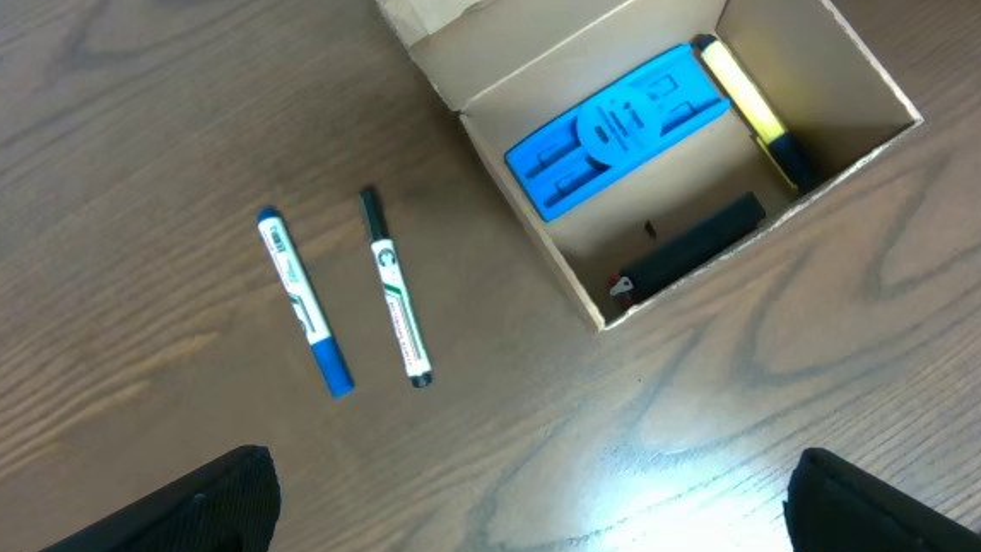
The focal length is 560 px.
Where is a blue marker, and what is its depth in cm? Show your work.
Pixel: (270, 223)
Opposite edges: (263, 209), (344, 393)
Apparent span = sqrt((344 - 263)**2 + (393 - 209)**2) = 201 px
Physical span ~ 13.9 cm
Distance from the camera = focal length * physical span / apparent span = 560 * 13.9 / 201 = 38.7 cm
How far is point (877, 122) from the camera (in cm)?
29.3
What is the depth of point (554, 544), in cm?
35.4
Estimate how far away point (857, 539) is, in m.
0.07
